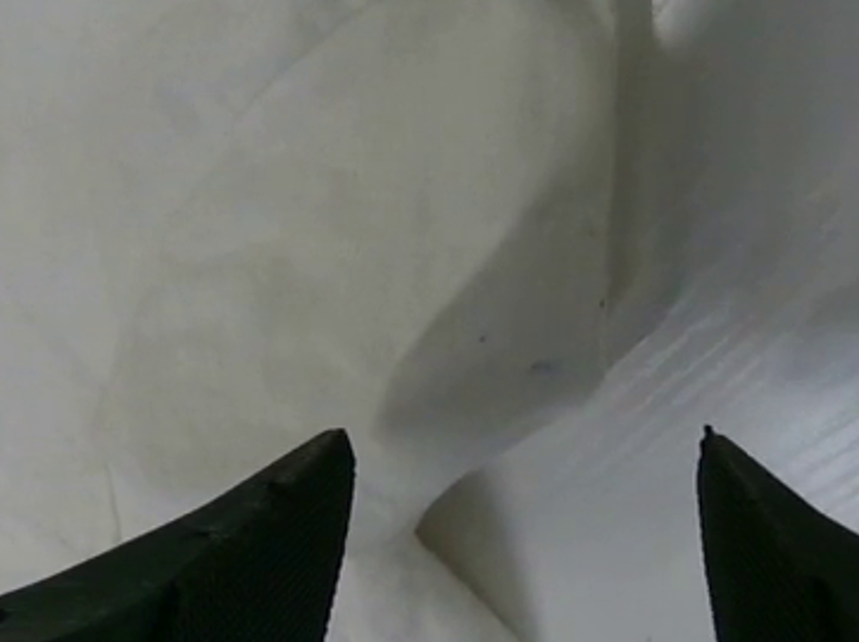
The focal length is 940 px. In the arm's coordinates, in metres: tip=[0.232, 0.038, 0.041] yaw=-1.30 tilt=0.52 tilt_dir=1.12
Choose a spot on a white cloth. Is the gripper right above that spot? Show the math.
White cloth: pixel (208, 162)
Going straight down, the gripper lands at: (575, 386)
Offset right in the picture ≈ -0.080 m
Offset up in the picture ≈ 0.029 m
Picture right, in the arm's axes = (cos(yaw), sin(yaw)) = (cos(-1.30), sin(-1.30)) = (0.267, -0.964)
Picture up, in the arm's axes = (-sin(yaw), cos(yaw)) = (0.964, 0.267)
Move = offset right * picture right + offset up * picture up = -0.080 * (0.267, -0.964) + 0.029 * (0.964, 0.267) = (0.007, 0.085) m
Target = tip + move = (0.232, 0.038) + (0.007, 0.085) = (0.239, 0.123) m
Length of the move = sqrt(0.007^2 + 0.085^2) = 0.085 m
Lined up (within 0.02 m)? 0.085 >= 0.02, so no
